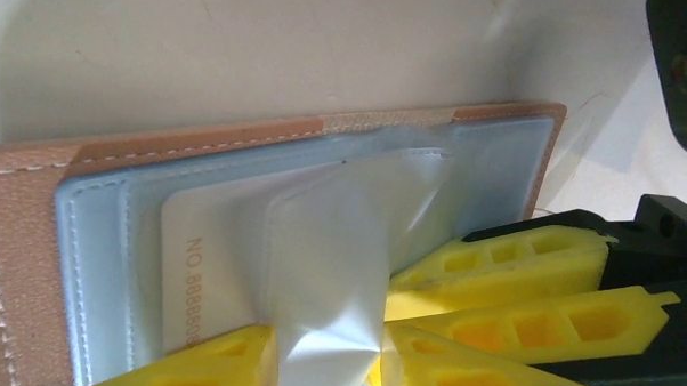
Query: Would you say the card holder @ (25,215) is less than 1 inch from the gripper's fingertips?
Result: Nope.
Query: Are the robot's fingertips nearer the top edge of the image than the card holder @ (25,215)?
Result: Nope.
